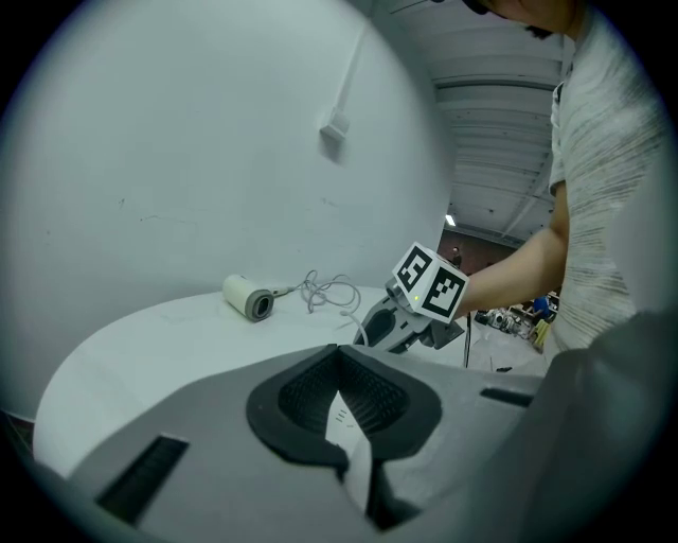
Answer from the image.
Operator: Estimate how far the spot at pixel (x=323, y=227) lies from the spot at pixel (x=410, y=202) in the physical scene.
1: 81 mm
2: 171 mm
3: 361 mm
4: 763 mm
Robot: 4
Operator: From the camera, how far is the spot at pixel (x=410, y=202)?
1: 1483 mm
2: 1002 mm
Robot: 2
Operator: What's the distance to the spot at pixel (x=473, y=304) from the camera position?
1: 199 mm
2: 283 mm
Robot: 1
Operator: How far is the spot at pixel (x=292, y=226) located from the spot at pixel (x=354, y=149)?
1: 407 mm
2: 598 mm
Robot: 1
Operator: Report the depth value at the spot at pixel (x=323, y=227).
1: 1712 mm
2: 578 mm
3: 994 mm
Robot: 2
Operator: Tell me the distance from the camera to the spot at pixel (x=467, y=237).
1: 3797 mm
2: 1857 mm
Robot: 1
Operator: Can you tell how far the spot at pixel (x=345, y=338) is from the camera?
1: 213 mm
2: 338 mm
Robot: 2
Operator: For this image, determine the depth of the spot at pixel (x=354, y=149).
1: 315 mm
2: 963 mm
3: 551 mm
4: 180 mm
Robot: 3
